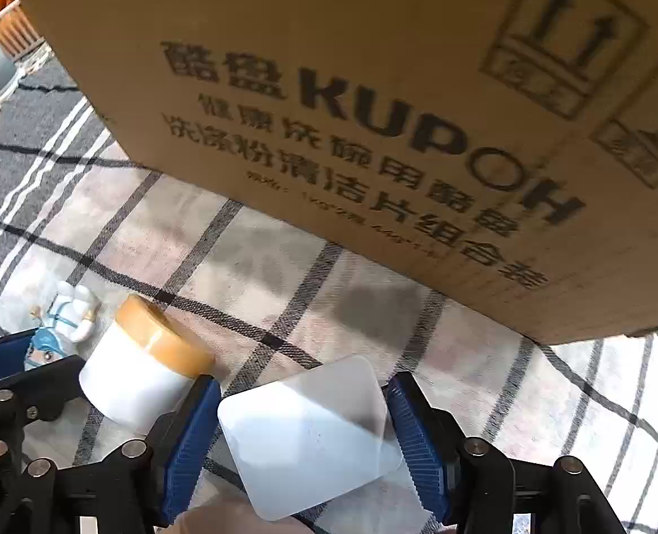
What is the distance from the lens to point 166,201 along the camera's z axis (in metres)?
0.15

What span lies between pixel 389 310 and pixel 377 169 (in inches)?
2.97

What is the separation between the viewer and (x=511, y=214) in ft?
0.23

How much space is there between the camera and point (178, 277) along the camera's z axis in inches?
5.68

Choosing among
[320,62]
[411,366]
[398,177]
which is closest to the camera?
[320,62]

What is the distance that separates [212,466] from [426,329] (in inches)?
4.23

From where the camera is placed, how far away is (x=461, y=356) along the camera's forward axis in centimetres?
13.9

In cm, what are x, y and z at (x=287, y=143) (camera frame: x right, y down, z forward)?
(-1.1, -3.3, 8.9)

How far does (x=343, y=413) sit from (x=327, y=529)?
0.207 feet

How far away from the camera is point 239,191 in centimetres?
13.8

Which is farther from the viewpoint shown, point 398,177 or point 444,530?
point 444,530

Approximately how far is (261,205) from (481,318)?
108mm

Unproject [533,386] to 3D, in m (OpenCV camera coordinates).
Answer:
(0.097, 0.053, 0.135)

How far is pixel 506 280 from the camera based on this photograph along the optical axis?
101 millimetres

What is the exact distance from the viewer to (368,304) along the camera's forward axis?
0.14m

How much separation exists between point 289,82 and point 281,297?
9.4 centimetres

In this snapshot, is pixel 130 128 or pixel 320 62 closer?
pixel 320 62

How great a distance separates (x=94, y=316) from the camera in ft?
0.43

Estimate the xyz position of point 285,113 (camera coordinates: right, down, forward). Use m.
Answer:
(-0.010, -0.037, 0.077)

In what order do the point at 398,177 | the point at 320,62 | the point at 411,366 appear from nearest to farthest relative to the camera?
the point at 320,62 < the point at 398,177 < the point at 411,366

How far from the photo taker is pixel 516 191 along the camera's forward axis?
0.210 feet

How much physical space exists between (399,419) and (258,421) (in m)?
0.04

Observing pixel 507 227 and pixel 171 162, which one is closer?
pixel 507 227
